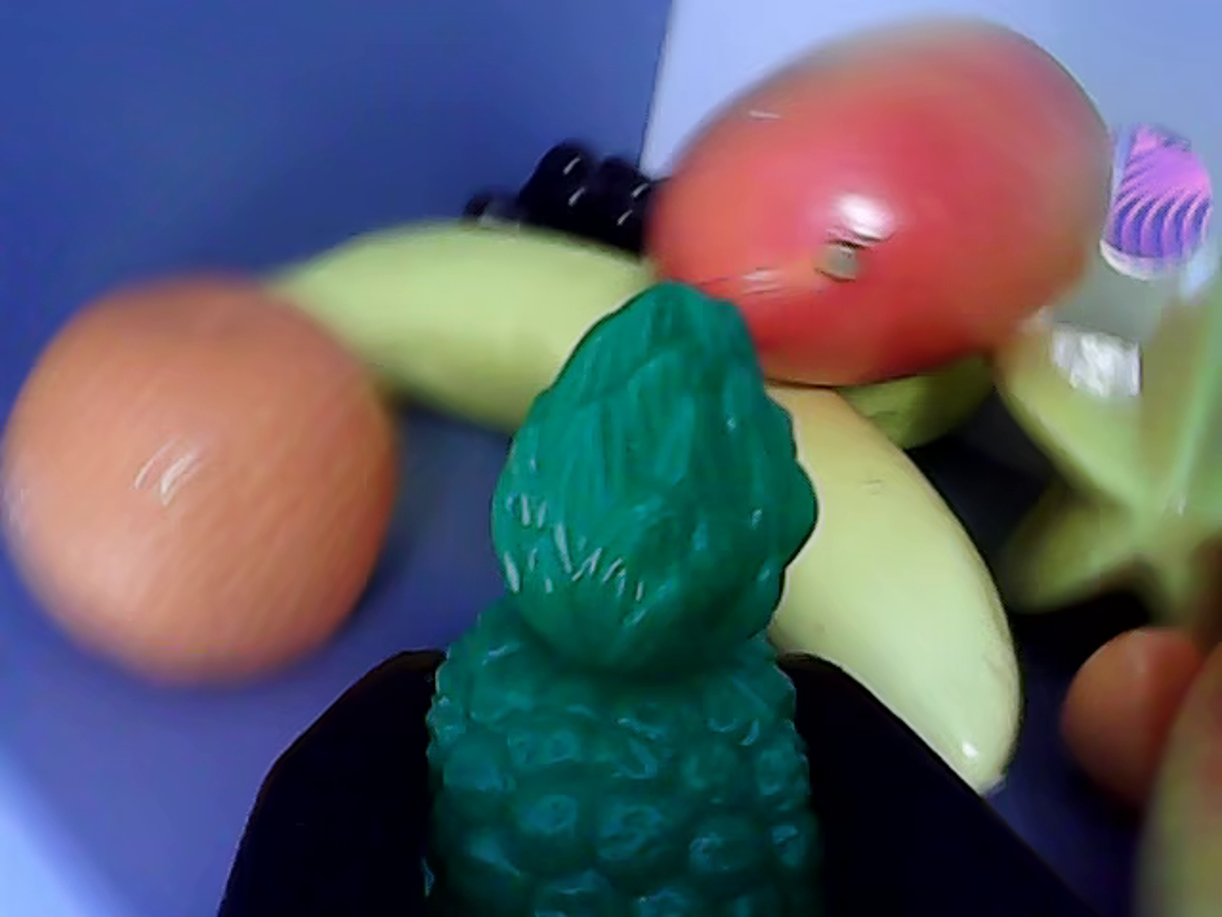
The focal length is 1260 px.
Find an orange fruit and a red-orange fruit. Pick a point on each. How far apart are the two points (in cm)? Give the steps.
Orange fruit: at (193, 469), depth ~ 14.2 cm
Red-orange fruit: at (879, 201), depth ~ 16.8 cm
Gap in the image plane ~ 9.1 cm
Depth gap = 16.8 - 14.2 = 2.6 cm
Total distance = sqrt(gap in the image plane**2 + depth gap**2) = sqrt(9.1**2 + 2.6**2) = 9.5 cm
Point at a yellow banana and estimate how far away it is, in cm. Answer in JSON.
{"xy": [898, 575], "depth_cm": 17.0}
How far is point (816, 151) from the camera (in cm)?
16.9
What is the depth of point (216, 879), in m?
0.141
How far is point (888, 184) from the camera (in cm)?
16.8
